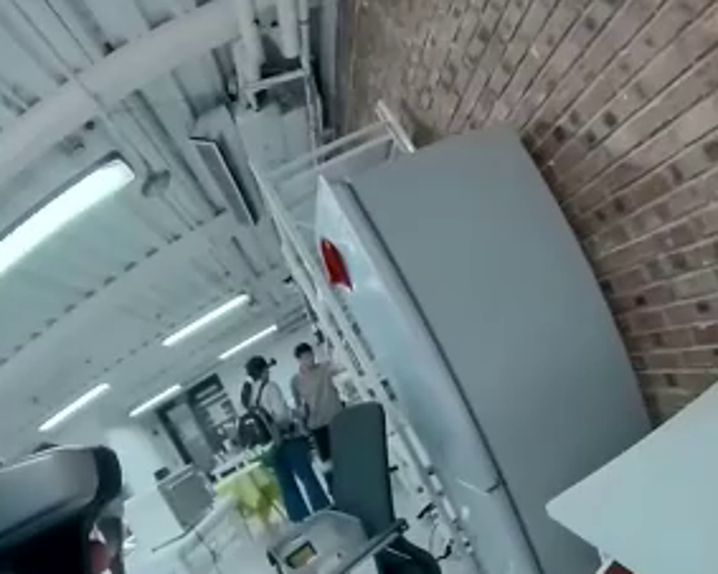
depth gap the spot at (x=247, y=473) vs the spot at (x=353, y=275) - 1.96 m.
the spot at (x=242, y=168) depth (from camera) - 2.62 m.
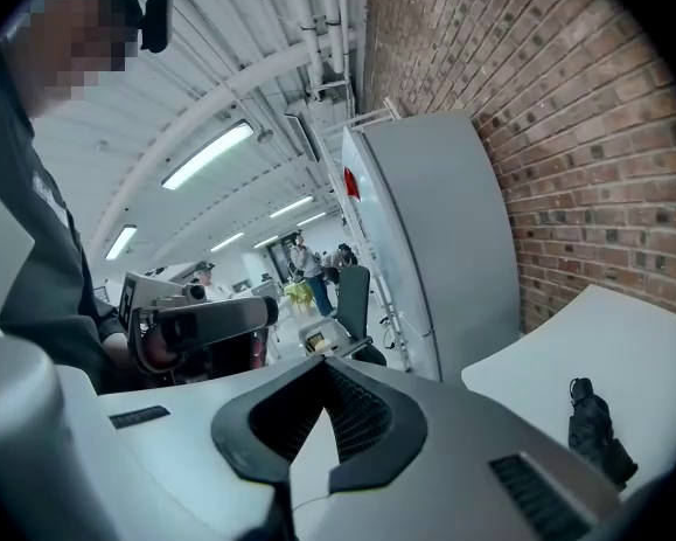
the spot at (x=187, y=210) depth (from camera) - 2.44 m.
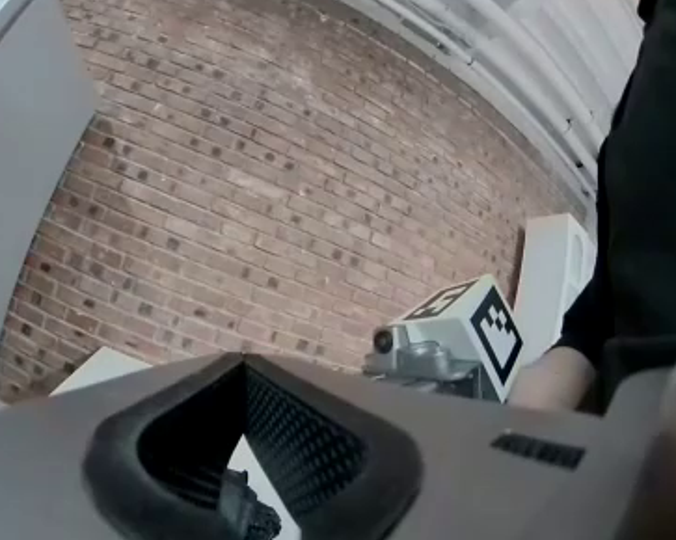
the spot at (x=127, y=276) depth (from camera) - 0.72 m.
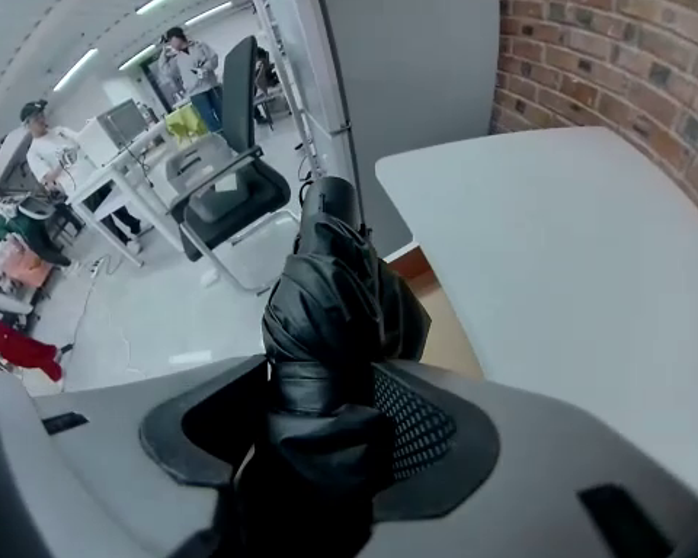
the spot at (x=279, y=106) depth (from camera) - 2.33 m.
